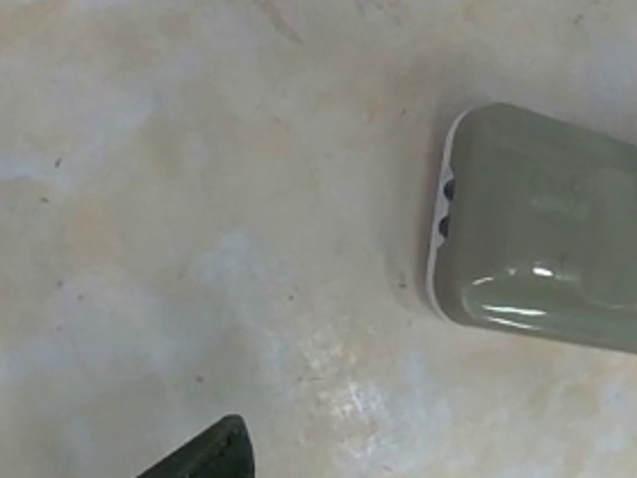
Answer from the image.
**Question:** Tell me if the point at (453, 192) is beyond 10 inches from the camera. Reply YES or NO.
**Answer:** NO

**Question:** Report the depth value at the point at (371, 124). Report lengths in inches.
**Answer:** Approx. 8.5 inches

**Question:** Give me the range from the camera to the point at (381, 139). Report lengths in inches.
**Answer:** Approx. 8.5 inches

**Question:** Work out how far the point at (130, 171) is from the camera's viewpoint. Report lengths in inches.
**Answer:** Approx. 7.7 inches

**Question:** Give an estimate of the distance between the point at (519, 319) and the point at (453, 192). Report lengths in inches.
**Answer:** Approx. 1.2 inches

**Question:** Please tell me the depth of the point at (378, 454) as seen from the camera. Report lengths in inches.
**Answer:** Approx. 8.4 inches

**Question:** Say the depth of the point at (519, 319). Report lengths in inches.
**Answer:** Approx. 8.3 inches

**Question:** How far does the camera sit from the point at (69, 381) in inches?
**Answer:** Approx. 7.4 inches

